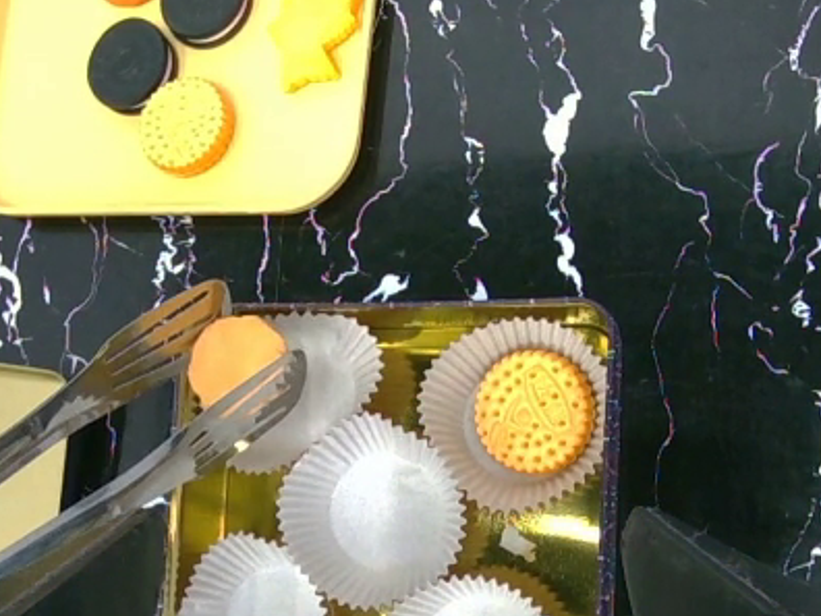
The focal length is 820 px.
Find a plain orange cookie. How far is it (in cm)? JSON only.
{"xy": [233, 357], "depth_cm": 31.3}
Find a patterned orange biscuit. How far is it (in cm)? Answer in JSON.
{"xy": [533, 411], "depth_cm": 31.5}
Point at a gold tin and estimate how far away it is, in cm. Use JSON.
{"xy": [602, 540], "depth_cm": 26.9}
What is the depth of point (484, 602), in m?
0.297
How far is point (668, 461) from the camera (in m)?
0.318
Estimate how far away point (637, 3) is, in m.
0.342
